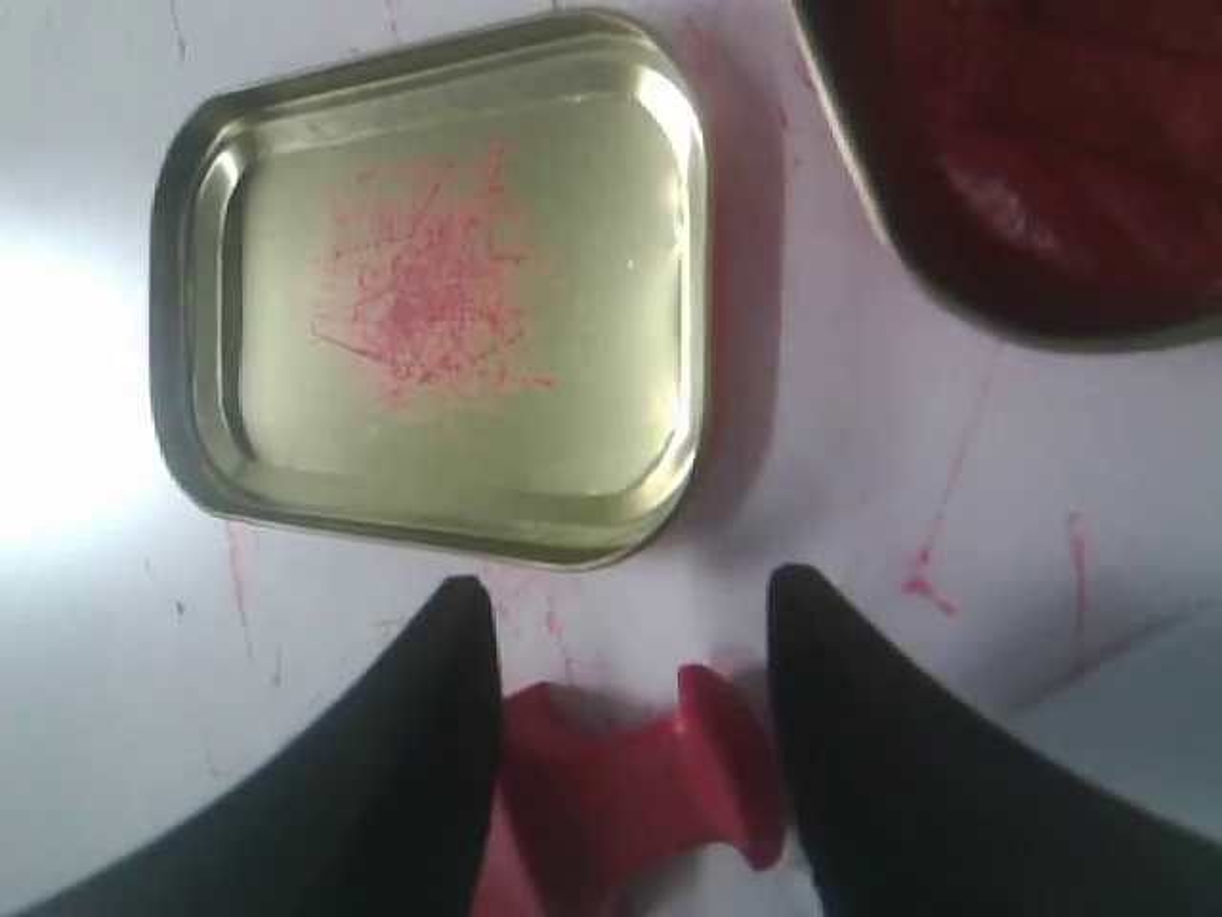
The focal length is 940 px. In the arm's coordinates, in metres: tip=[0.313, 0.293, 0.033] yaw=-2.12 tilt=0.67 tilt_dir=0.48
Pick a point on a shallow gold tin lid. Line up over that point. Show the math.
Shallow gold tin lid: at (430, 256)
Going straight down, the gripper lands at: (723, 615)
Offset right in the image ~ -0.064 m
Offset up in the image ~ 0.060 m
Image right, in the arm's axes = (cos(yaw), sin(yaw)) = (cos(-2.12), sin(-2.12)) = (-0.522, -0.853)
Image up, in the arm's axes = (-sin(yaw), cos(yaw)) = (0.853, -0.522)
Move = offset right * image right + offset up * image up = -0.064 * (-0.522, -0.853) + 0.060 * (0.853, -0.522) = (0.085, 0.023) m
New position = tip + move = (0.313, 0.293) + (0.085, 0.023) = (0.398, 0.316) m
Distance to move = sqrt(0.085**2 + 0.023**2) = 0.088 m
Already lined up (within 0.02 m)? 0.088 >= 0.02, so no
